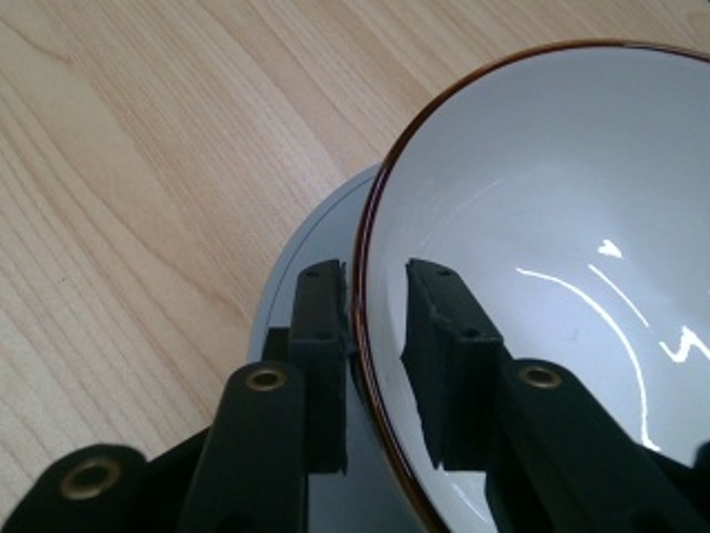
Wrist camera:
The image puts the grey plate at column 320, row 229 at a depth of 15.0 centimetres.
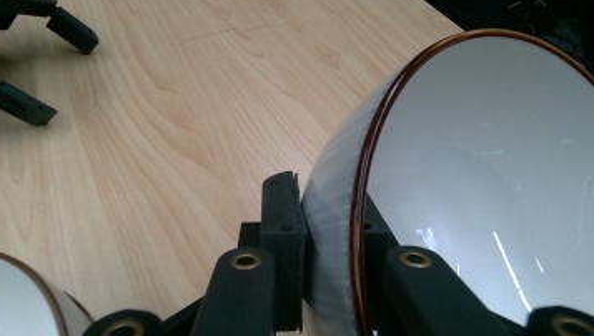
The image puts point column 220, row 82 at a depth of 33.5 centimetres.
